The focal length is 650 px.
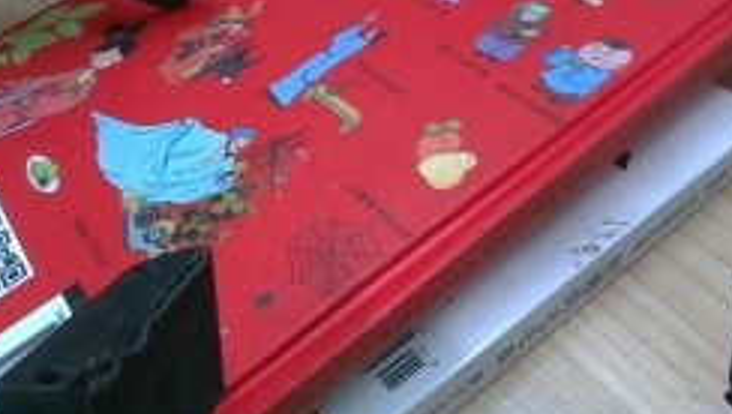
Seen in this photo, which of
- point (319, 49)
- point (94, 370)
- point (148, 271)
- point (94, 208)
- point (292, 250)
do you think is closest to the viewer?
point (94, 370)

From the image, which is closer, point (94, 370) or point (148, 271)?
point (94, 370)

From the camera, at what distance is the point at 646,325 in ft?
0.462

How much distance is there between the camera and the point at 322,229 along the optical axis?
4.99 inches

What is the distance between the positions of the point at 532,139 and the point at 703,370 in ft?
0.202

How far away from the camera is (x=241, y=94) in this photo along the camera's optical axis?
0.551ft

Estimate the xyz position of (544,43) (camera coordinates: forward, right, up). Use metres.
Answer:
(0.151, 0.042, 0.038)

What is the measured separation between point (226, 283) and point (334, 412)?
33 mm

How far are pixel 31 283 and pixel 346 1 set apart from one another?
10.7cm

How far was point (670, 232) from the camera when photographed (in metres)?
0.154

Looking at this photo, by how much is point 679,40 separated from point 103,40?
157 millimetres

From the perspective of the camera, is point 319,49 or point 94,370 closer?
point 94,370

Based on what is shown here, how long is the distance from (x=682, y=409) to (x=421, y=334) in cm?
5.6

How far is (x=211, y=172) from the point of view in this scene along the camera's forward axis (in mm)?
153

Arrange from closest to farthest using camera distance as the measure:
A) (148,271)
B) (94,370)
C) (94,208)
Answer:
(94,370) → (148,271) → (94,208)

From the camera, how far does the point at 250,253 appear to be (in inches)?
5.08

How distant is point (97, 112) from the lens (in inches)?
6.92

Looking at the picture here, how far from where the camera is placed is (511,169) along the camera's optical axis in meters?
0.131

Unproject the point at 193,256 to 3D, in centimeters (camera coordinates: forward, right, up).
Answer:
(8.8, -2.3, -0.7)

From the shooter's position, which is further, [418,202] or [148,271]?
[418,202]

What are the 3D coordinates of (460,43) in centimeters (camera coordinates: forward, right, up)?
(16.0, 2.3, 4.0)

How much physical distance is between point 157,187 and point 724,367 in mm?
129

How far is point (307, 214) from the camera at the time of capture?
0.128 metres
